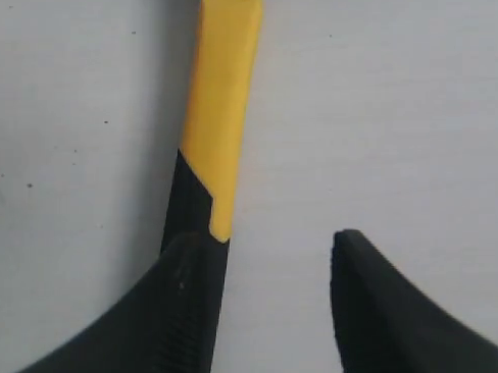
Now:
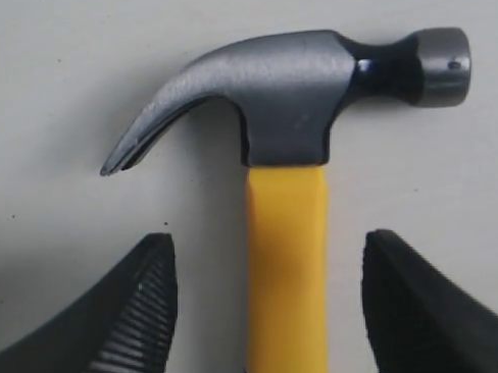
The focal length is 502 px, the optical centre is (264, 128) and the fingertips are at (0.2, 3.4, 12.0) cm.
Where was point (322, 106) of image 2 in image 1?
out of view
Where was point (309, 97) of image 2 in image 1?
out of view
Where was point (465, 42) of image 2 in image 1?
out of view
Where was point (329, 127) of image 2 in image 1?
out of view
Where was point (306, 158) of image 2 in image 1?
out of view
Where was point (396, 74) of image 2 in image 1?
out of view
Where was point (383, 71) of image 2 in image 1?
out of view
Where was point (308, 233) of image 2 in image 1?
[242, 46]
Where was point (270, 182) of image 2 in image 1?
[219, 1]
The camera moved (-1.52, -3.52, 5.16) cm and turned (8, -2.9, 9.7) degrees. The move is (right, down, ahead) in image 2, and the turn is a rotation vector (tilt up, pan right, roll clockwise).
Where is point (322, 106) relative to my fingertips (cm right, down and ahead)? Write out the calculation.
Same point in image 1: out of view, so can't triangulate
Depth by eye ≈ 14.3 cm
Right of the camera = (x − centre x) × depth / focal length = (322 − 264) × 14.3 / 502 = 1.7 cm
Down from the camera = (y − centre y) × depth / focal length = (106 − 128) × 14.3 / 502 = -0.6 cm
Offset = (right, down, depth) − fingertips = (1.7, -0.6, 14.3) − (0.2, 3.4, 12.0) = (1.5, -4.0, 2.3) cm
Between the fingers? no
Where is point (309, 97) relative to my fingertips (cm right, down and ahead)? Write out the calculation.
Same point in image 1: out of view, so can't triangulate
Depth by eye ≈ 14.3 cm
Right of the camera = (x − centre x) × depth / focal length = (309 − 264) × 14.3 / 502 = 1.3 cm
Down from the camera = (y − centre y) × depth / focal length = (97 − 128) × 14.3 / 502 = -0.9 cm
Offset = (right, down, depth) − fingertips = (1.3, -0.9, 14.3) − (0.2, 3.4, 12.0) = (1.1, -4.3, 2.3) cm
Between the fingers? no
